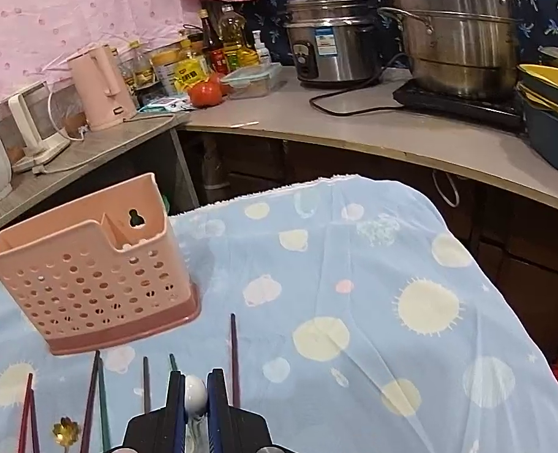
estimated depth of the surface at (405,154) ... 603 mm.
depth at the surface at (35,146) ... 839 mm.
the surface at (345,241) distance from lens ... 437 mm.
measured depth of the surface at (275,108) ... 912 mm.
shallower of the surface at (275,44) and the surface at (85,135) ... The surface at (85,135).
measured depth of the surface at (148,5) ... 1169 mm.
